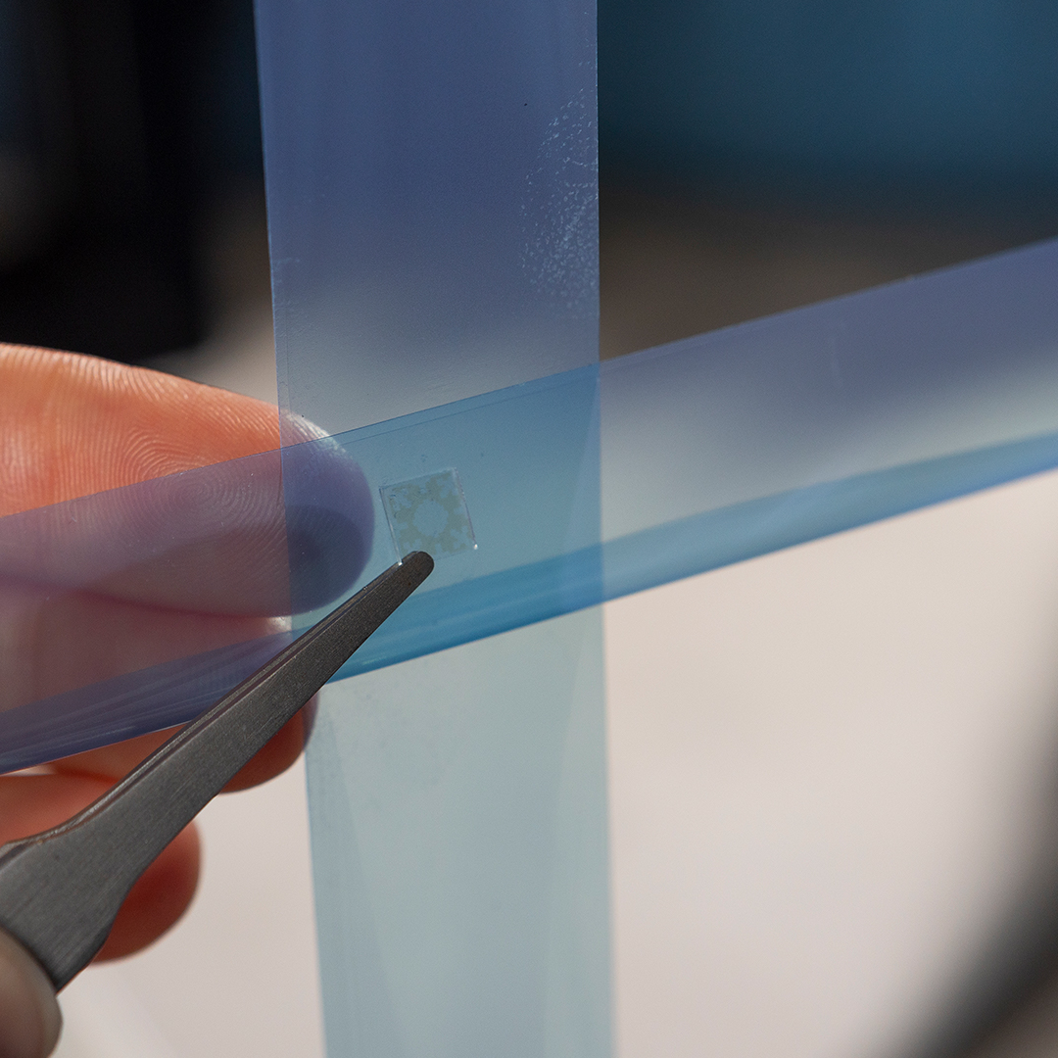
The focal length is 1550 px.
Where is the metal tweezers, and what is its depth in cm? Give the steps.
Pixel: (163, 793)
Endpoints: (8, 933), (429, 555)
Apparent size = sqrt((429 - 8)^2 + (933 - 555)^2) = 566 px
Physical size: about 3.6 cm
Distance from the camera = focal length * physical size / apparent size = 1550 * 3.6 / 566 = 9.9 cm
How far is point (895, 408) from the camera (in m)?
0.139
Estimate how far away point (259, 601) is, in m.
0.132
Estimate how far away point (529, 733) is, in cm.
14.0
